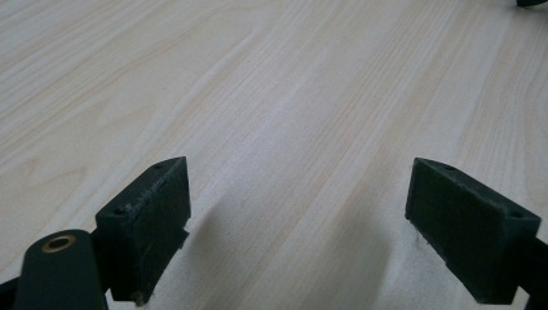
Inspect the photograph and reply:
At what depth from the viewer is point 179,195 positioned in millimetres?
86

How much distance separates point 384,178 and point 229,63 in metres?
0.10

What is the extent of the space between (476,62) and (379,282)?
136 millimetres

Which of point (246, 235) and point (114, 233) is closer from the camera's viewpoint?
point (114, 233)

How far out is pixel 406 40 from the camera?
0.539 ft

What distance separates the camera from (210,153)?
0.420 feet

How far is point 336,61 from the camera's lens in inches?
6.12

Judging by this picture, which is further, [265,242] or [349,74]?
[349,74]

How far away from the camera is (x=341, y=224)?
0.11m

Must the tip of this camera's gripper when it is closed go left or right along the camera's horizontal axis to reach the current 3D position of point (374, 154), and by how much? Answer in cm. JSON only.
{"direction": "right", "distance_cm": 3.6}

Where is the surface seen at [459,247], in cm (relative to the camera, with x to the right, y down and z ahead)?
(4.9, 2.5, 7.4)

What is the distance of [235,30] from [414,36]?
106mm

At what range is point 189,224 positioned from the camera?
113 mm

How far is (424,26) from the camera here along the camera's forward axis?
6.71 inches

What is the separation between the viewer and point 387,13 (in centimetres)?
17.5

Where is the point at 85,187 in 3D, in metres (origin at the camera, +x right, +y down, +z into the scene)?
(-0.081, 0.014, 0.119)

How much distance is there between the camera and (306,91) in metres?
0.14

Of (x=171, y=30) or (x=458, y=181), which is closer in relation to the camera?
(x=458, y=181)

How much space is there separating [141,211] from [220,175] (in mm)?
58

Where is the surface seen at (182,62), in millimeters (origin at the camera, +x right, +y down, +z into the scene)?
(-50, -51, 153)

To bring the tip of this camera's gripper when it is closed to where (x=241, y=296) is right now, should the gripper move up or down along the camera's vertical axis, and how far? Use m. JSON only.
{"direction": "down", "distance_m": 0.044}

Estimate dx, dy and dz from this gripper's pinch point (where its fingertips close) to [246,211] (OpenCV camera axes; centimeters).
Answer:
(-2.1, 1.6, 0.3)

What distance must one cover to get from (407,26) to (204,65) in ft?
0.41

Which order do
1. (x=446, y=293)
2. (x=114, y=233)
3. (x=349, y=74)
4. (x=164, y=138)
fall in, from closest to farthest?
(x=114, y=233)
(x=446, y=293)
(x=164, y=138)
(x=349, y=74)

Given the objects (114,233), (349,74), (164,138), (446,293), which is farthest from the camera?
(349,74)

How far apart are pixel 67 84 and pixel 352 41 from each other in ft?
0.51

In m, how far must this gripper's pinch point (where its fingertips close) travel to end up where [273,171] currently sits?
0.01
